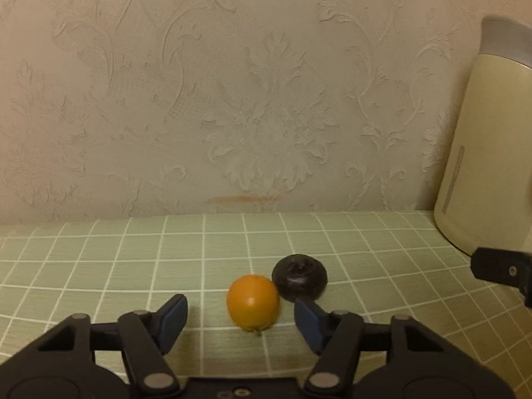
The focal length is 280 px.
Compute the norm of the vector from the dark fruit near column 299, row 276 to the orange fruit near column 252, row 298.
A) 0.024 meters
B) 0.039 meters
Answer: B)
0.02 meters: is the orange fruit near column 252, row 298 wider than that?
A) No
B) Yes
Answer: B)
